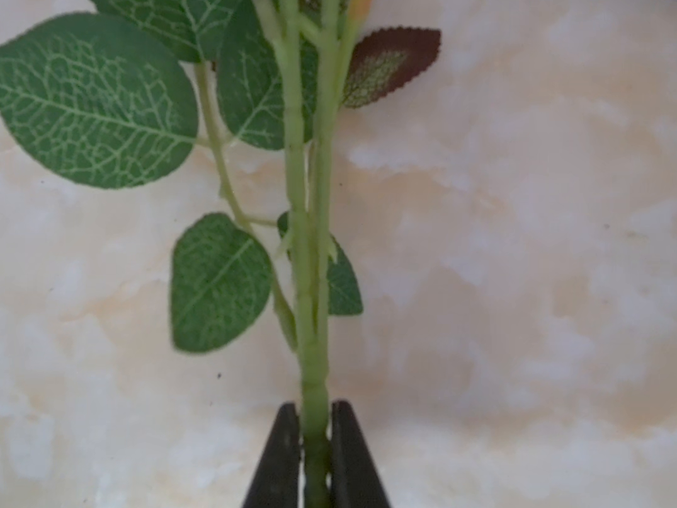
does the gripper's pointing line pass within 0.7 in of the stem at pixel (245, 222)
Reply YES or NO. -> NO
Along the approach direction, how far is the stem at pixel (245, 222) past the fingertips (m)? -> About 0.032 m
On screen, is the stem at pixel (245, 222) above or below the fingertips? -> Above
